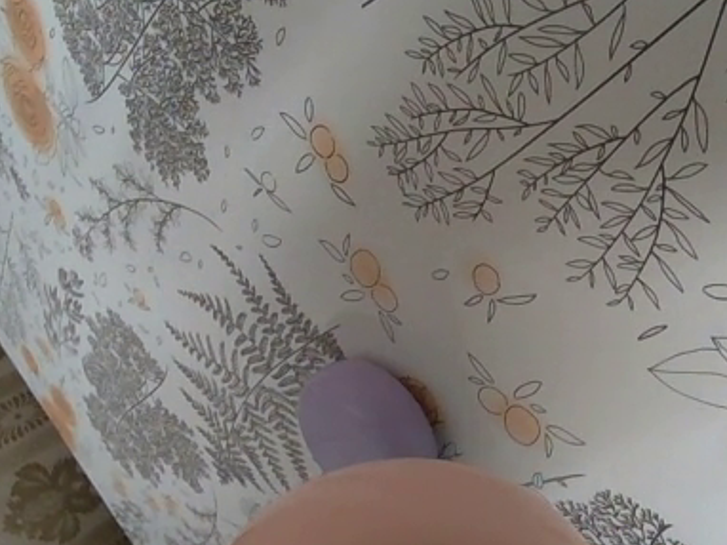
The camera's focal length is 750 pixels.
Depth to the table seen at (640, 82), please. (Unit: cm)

around 13.4 centimeters

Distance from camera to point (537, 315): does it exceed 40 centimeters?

no

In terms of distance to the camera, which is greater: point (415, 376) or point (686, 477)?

point (415, 376)

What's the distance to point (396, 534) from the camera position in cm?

around 7.4 centimeters

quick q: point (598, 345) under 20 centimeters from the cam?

yes

